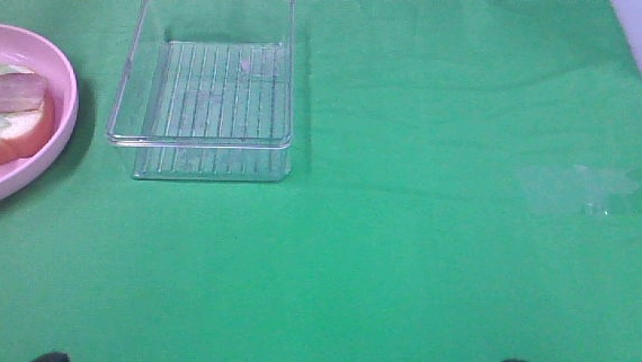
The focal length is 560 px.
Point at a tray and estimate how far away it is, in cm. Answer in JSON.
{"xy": [210, 113], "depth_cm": 47.3}
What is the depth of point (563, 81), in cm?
50.1
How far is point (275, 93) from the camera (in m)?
0.489
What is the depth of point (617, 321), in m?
0.364
